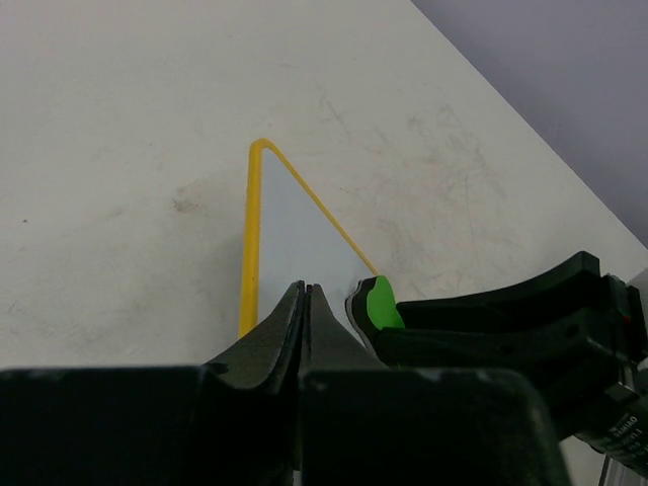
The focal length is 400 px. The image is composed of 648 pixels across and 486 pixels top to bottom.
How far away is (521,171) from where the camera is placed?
60.1 cm

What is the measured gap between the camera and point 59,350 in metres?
0.242

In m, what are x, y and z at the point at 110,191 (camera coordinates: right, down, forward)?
(-0.162, -0.043, 0.303)

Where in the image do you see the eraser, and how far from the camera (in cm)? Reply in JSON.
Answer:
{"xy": [382, 305], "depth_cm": 25.1}

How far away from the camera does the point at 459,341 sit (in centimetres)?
21.5

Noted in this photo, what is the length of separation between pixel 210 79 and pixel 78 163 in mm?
166

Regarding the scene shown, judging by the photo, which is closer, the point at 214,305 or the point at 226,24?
the point at 214,305

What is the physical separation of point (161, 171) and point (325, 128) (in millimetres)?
195

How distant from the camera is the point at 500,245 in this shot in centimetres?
48.8

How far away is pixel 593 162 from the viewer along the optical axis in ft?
2.287

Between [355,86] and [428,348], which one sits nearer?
[428,348]

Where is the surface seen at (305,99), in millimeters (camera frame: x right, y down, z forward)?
(-19, -170, 456)

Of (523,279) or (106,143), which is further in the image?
(523,279)

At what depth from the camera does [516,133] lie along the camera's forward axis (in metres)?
0.654

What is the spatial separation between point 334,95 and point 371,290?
1.045 feet

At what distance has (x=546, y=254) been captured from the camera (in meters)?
0.523

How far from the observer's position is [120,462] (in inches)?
1.15

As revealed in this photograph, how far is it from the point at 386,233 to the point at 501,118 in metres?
0.389
